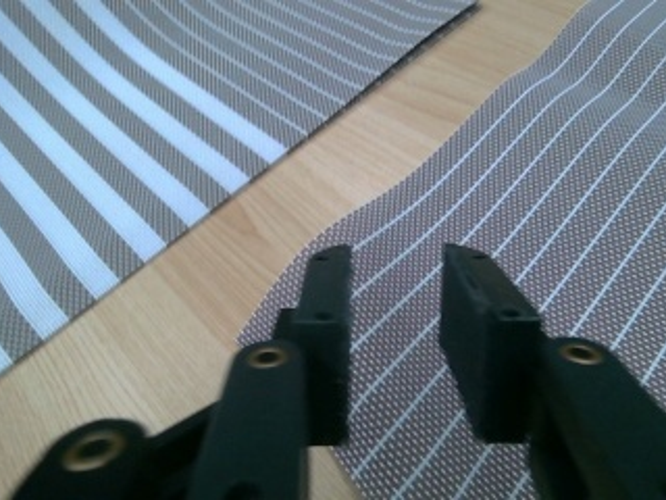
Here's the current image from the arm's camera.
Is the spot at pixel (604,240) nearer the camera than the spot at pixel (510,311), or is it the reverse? the spot at pixel (510,311)
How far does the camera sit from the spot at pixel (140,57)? approximately 261 millimetres
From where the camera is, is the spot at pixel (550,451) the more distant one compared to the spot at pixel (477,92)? no
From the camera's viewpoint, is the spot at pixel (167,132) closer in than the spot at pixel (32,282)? no
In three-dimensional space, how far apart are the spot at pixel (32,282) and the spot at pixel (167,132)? approximately 91 millimetres
